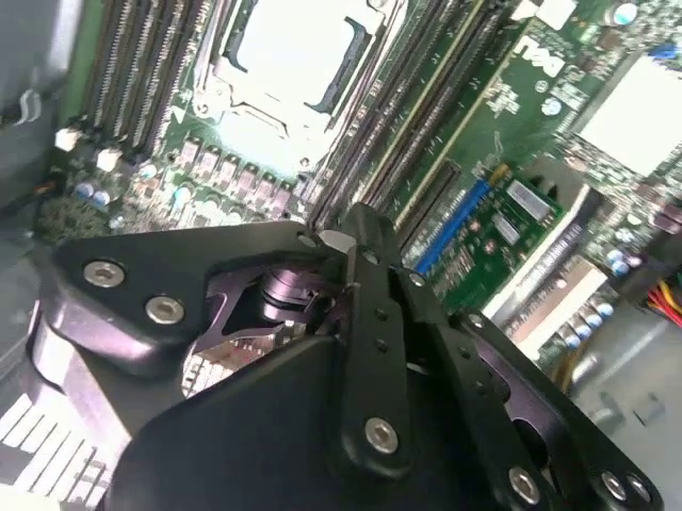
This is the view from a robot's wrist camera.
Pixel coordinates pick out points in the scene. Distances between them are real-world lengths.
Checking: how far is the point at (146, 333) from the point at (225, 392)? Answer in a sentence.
The distance from the point at (146, 333) to the point at (225, 392) is 0.016 metres.
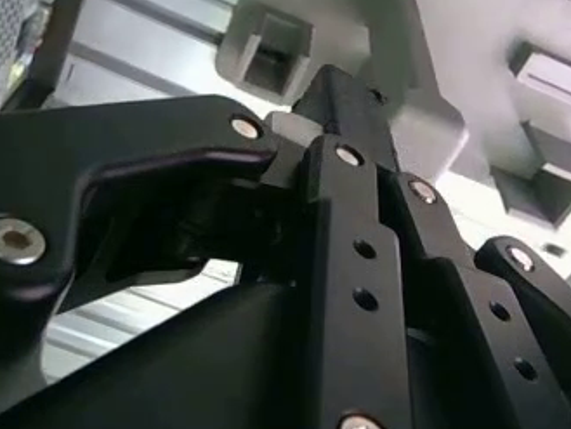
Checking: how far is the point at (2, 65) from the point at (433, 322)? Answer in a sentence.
The distance from the point at (2, 65) to the point at (433, 322) is 0.262 metres.
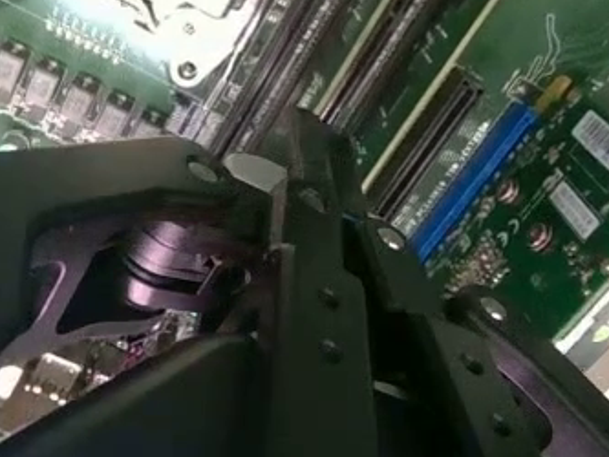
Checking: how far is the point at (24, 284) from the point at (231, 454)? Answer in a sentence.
The distance from the point at (24, 284) to the point at (231, 454) is 0.028 metres.
